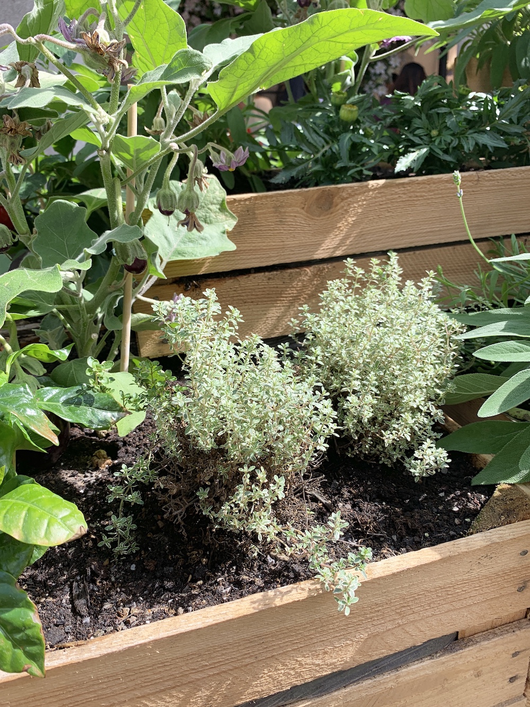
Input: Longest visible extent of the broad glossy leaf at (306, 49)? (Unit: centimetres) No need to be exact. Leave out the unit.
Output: 21
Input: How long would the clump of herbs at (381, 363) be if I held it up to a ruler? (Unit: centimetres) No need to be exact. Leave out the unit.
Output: 25
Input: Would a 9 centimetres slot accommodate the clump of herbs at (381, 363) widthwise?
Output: no
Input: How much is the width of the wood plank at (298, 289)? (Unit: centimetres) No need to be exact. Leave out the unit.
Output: 8
